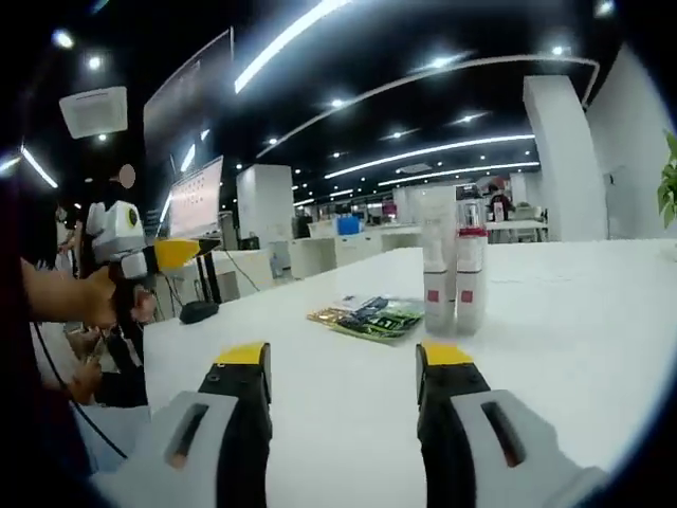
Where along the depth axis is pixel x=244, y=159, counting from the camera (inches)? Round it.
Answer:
174 in
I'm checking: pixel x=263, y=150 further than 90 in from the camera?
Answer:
yes
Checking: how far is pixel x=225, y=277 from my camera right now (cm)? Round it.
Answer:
182 cm
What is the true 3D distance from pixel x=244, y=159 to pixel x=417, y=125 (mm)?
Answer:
3728 mm
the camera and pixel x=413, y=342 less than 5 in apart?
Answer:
no
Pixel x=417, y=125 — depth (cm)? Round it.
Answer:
364 cm
